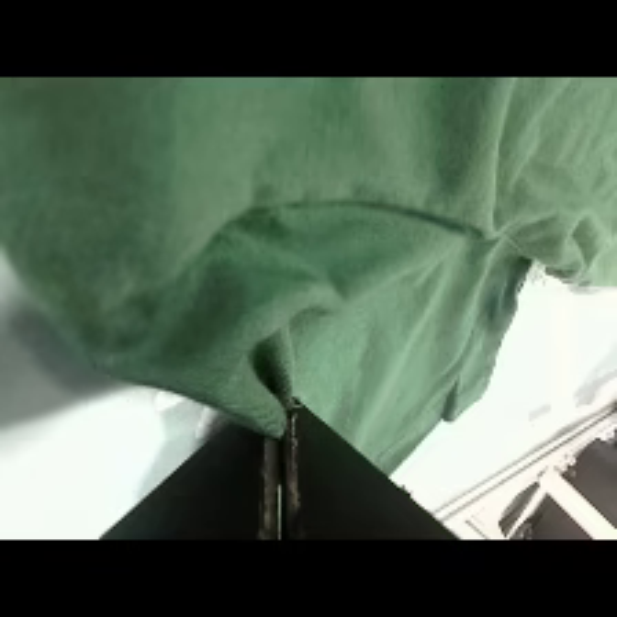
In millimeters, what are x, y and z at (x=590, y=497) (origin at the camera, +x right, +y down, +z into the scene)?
(285, 167, 621)

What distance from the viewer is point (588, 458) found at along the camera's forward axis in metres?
0.652

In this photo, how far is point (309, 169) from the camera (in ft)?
0.491

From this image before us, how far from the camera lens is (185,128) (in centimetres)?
11.6

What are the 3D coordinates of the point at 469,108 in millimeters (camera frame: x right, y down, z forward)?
(48, -56, 175)

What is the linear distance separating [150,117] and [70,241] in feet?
0.082

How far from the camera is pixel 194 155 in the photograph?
12.1 cm

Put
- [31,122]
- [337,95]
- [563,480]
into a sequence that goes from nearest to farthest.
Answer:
[31,122] → [337,95] → [563,480]

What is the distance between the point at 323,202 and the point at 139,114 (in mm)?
63

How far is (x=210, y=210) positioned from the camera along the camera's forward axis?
0.433 ft

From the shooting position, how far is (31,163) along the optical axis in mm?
102

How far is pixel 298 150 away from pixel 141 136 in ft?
0.143

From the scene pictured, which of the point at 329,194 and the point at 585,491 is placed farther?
the point at 585,491

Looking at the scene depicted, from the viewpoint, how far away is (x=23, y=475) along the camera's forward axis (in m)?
0.145

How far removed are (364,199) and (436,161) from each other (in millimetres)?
28

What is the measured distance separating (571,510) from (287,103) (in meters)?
0.540

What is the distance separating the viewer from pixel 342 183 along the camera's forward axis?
159 millimetres

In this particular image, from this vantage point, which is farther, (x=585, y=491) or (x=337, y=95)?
(x=585, y=491)

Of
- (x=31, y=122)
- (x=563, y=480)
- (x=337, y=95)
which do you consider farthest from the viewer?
(x=563, y=480)

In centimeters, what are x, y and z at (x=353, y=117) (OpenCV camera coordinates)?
(1.5, -4.6, 15.0)

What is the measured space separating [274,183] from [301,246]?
0.020 metres

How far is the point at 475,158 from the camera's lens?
0.611 feet
